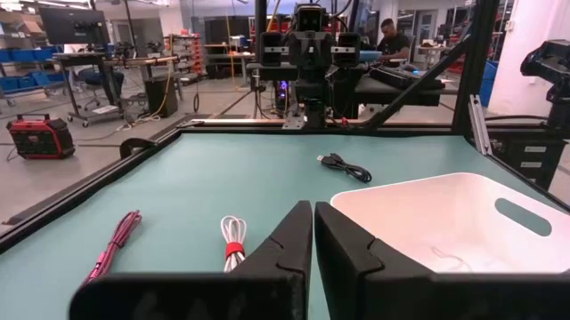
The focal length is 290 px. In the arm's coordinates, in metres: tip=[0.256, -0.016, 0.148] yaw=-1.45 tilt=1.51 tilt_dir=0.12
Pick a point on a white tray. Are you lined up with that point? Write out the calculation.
White tray: at (434, 217)
Where the gripper would land if lowered vertically: below the image
Error right in the image: about 0.172 m
Error up in the image: about 0.215 m
Image right, in the arm's axes = (cos(yaw), sin(yaw)) = (cos(-1.45), sin(-1.45)) = (0.121, -0.993)
Image up, in the arm's axes = (-sin(yaw), cos(yaw)) = (0.993, 0.121)
Move = error right * image right + error up * image up = 0.172 * (0.121, -0.993) + 0.215 * (0.993, 0.121) = (0.234, -0.145) m
Goal = tip + move = (0.256, -0.016) + (0.234, -0.145) = (0.490, -0.161) m
Length of the move = sqrt(0.234^2 + (-0.145)^2) = 0.275 m
Lined up (within 0.02 m)? 0.275 >= 0.02, so no
